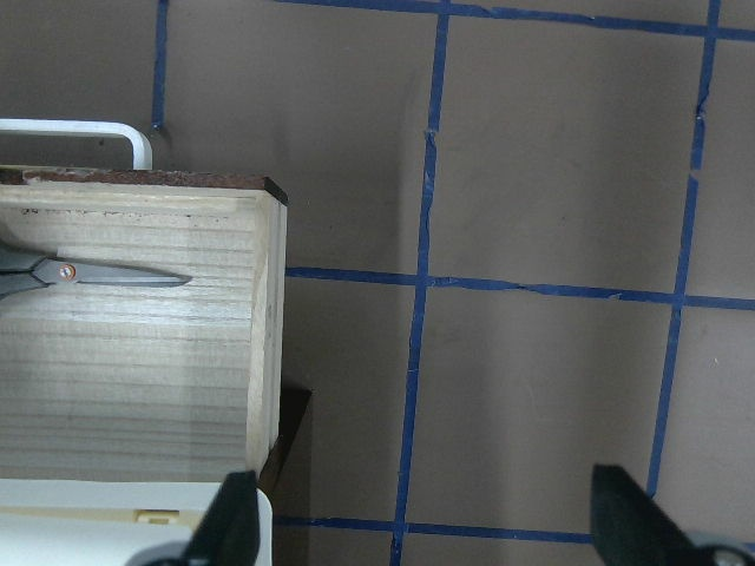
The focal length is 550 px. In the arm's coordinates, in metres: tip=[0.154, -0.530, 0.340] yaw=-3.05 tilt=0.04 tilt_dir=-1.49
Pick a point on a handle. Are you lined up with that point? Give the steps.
Handle: pixel (74, 129)
Going straight down, the gripper lands at: (394, 327)
Offset right in the picture ~ -0.207 m
Offset up in the picture ~ 0.151 m
Picture right, in the arm's axes = (cos(yaw), sin(yaw)) = (cos(-3.05), sin(-3.05)) = (-0.996, -0.091)
Picture up, in the arm's axes = (-sin(yaw), cos(yaw)) = (0.091, -0.996)
Move = offset right * picture right + offset up * picture up = -0.207 * (-0.996, -0.091) + 0.151 * (0.091, -0.996) = (0.220, -0.132) m
New position = tip + move = (0.154, -0.530) + (0.220, -0.132) = (0.374, -0.662) m
Length of the move = sqrt(0.220**2 + (-0.132)**2) = 0.257 m
Lined up (within 0.02 m)? 0.257 >= 0.02, so no
